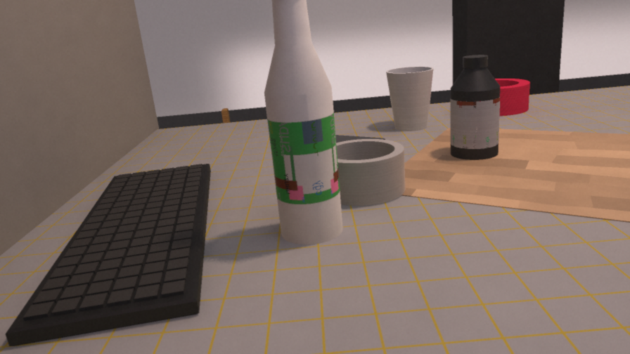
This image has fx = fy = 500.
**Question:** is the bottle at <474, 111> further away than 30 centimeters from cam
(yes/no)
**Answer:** Yes

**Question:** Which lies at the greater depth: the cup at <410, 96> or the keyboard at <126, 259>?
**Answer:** The cup

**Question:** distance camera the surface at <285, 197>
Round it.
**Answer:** Approx. 45 centimeters

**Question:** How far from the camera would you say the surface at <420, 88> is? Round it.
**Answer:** Approx. 79 centimeters

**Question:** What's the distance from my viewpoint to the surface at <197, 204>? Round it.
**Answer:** Approx. 54 centimeters

